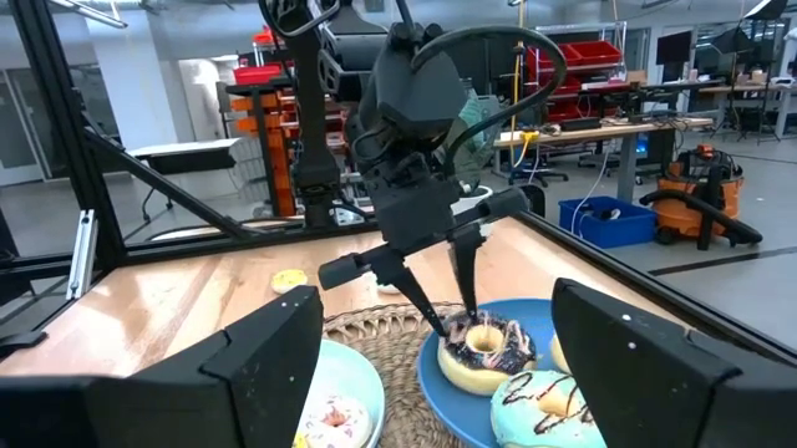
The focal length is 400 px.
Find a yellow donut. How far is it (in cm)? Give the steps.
Location: (280, 281)
Opposite edges: (271, 286), (305, 273)
Size in the image = √((305 - 271)² + (286 - 273)²) = 36 px
True size ≈ 4.8 cm
Depth = focal length · true size / size in the image = 400 · 4.8 / 36 = 53.3 cm
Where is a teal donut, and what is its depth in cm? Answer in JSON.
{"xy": [527, 428], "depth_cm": 24.5}
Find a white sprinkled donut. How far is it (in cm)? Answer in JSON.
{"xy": [336, 427], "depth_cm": 28.0}
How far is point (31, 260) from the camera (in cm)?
70.2
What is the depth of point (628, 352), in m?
0.08
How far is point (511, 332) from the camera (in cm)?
34.0
